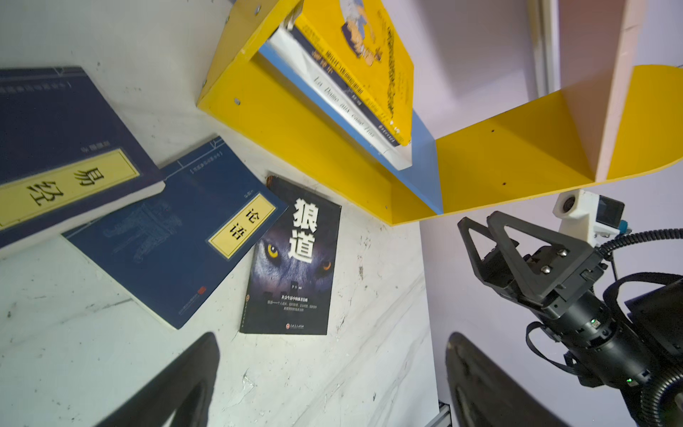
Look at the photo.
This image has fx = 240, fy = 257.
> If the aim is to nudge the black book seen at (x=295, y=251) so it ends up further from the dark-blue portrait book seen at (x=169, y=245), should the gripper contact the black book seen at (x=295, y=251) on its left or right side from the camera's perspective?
left
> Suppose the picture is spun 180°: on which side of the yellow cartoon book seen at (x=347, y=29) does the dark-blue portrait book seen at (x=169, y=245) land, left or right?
right
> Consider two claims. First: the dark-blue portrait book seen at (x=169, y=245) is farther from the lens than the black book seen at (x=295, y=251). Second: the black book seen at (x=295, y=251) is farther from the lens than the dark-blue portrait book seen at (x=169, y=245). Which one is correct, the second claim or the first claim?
the second claim
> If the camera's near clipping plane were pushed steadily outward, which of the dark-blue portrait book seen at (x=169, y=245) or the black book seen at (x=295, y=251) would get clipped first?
the dark-blue portrait book
